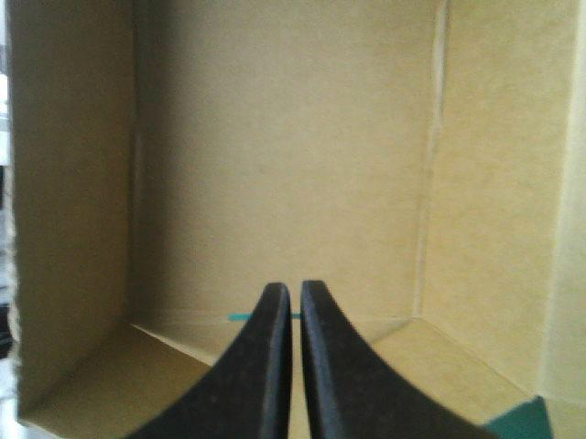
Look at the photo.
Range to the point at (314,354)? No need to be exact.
3 inches

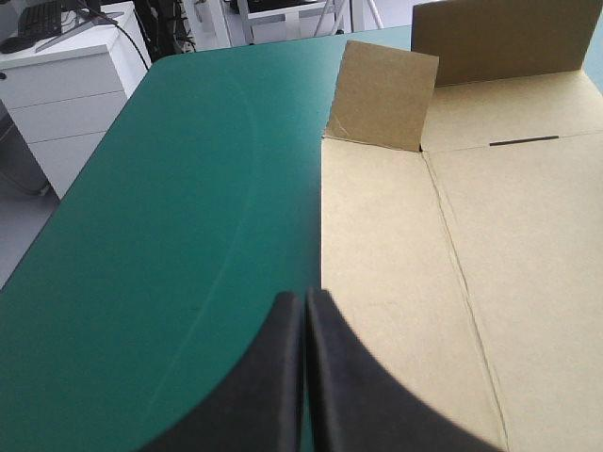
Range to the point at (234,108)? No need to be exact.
23 inches

